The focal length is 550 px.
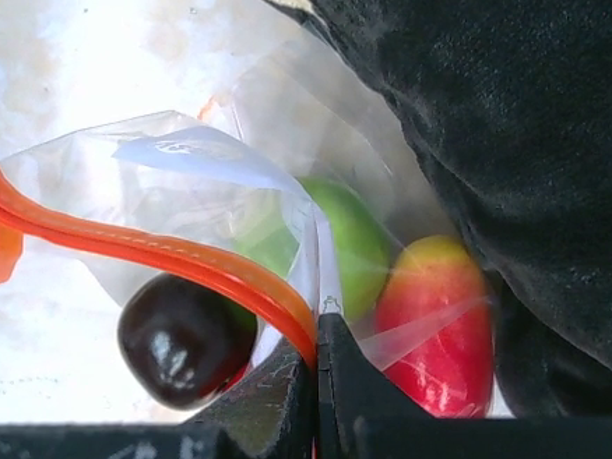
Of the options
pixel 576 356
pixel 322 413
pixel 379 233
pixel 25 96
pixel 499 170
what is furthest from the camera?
pixel 25 96

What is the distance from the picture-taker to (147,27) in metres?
0.319

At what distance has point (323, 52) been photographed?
0.307 metres

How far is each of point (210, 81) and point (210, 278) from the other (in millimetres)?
217

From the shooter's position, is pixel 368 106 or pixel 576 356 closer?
pixel 576 356

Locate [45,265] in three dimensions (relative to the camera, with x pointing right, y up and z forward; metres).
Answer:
(-0.157, -0.022, 0.336)

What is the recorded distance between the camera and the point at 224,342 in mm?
247

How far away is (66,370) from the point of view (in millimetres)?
339

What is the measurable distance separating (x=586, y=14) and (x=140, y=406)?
31.0cm

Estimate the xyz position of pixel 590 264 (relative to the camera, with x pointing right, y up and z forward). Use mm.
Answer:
(87, -11, 162)

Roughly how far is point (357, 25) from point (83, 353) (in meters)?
0.252

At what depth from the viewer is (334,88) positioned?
30.7 cm

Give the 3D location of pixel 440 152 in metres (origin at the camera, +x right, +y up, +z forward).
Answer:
(0.052, 0.030, 0.211)

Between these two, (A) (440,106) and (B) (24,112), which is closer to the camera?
(A) (440,106)

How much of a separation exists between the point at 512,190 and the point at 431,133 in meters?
0.045

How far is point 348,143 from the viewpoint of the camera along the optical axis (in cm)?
30.8

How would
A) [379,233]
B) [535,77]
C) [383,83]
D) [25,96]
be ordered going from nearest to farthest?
[535,77], [383,83], [379,233], [25,96]

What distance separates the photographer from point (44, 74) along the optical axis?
32.9cm

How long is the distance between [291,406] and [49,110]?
30.4cm

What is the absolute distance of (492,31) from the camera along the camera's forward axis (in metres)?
0.148

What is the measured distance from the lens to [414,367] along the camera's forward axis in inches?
10.19

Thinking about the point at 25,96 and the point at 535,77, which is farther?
the point at 25,96

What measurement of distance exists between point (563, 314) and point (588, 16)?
10.1cm
